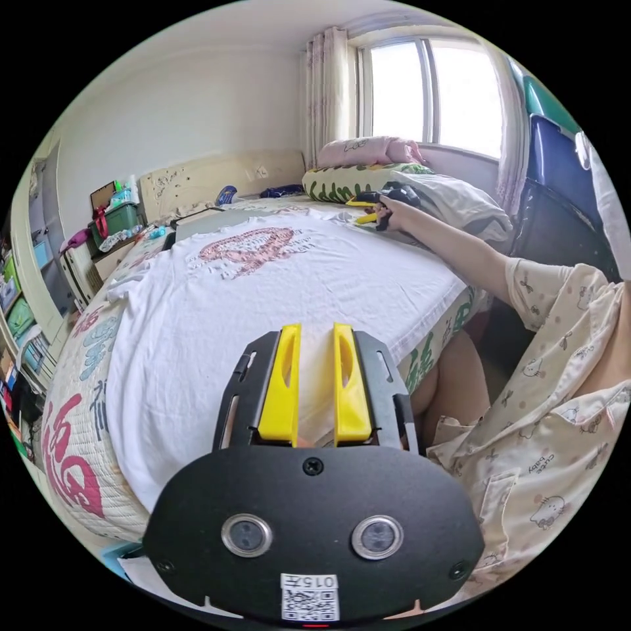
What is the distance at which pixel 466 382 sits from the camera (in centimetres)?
47.6

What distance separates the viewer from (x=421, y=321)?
0.283 m

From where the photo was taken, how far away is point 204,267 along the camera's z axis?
437mm

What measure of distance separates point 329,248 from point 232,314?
0.330 metres

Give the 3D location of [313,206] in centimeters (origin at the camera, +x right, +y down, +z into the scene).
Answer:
(-3.9, -92.4, 132.0)

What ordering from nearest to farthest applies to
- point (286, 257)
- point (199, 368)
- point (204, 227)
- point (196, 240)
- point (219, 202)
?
1. point (199, 368)
2. point (286, 257)
3. point (196, 240)
4. point (204, 227)
5. point (219, 202)

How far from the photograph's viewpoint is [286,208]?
1.179 metres

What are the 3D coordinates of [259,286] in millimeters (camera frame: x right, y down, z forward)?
(-118, -70, 354)

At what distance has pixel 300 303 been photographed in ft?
1.012

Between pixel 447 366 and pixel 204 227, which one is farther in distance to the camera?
pixel 204 227

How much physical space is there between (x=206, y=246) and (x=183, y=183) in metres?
2.625

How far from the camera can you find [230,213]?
1364 millimetres

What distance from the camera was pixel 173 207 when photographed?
186.8cm

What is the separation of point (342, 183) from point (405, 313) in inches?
63.84

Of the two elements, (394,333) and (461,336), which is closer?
(394,333)

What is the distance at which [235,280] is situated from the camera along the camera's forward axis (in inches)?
14.82

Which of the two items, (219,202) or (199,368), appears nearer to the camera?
(199,368)

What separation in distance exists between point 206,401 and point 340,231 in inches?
25.81

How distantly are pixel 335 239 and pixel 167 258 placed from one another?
2.039 feet

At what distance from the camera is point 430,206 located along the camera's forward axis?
1.892 feet

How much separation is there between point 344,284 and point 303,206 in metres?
1.291

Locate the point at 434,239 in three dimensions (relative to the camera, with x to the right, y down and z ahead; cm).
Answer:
(35.4, -25.0, 46.6)

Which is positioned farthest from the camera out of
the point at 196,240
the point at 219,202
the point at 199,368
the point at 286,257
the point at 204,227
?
the point at 219,202
